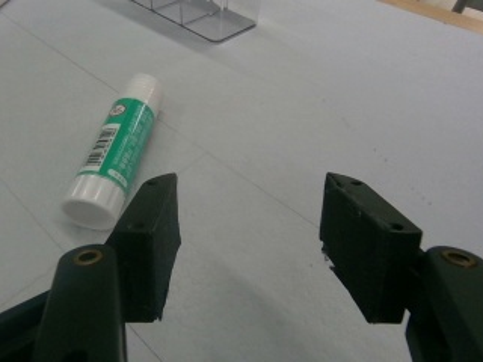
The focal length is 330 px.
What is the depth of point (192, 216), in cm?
16.5
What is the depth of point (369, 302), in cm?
7.8
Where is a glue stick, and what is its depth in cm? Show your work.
Pixel: (98, 192)
Edge pixels: (96, 141), (138, 162)
Size in pixels = sqrt((138 - 96)**2 + (162 - 141)**2) = 47 px
True size ~ 2.2 cm
Depth = focal length * true size / size in pixels = 330 * 2.2 / 47 = 15.4 cm
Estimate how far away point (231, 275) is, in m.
0.15
